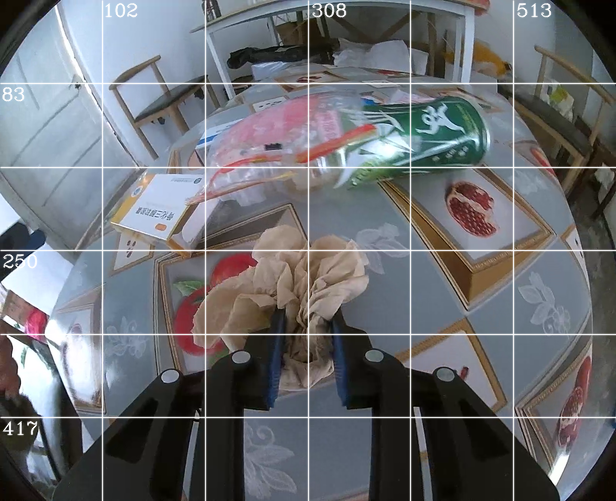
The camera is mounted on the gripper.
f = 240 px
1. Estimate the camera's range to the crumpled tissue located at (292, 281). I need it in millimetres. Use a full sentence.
The range from the camera to the crumpled tissue located at (292, 281) is 118mm.
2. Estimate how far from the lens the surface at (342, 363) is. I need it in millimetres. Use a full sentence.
The surface at (342, 363) is at a depth of 78mm.
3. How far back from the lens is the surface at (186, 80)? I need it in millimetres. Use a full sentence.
The surface at (186, 80) sits 1162mm from the camera.
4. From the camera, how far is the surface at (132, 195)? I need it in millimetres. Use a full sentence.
The z-distance from the camera to the surface at (132, 195) is 199mm.
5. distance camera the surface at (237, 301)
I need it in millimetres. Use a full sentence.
The distance between the lens and the surface at (237, 301) is 115mm.
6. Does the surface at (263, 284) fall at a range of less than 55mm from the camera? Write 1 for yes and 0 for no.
0
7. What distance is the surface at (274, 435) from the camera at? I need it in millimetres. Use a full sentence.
In this image, the depth of the surface at (274, 435) is roughly 102mm.
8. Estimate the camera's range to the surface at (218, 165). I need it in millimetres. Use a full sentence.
The depth of the surface at (218, 165) is 132mm.
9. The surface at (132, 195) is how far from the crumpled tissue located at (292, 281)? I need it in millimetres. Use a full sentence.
Measured in 3D, the distance from the crumpled tissue located at (292, 281) to the surface at (132, 195) is 210mm.
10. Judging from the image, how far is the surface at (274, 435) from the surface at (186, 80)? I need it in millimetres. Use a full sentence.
A straight line from the surface at (274, 435) to the surface at (186, 80) would be 1867mm long.
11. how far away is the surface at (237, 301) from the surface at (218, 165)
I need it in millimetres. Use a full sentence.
Measured in 3D, the distance from the surface at (218, 165) to the surface at (237, 301) is 82mm.
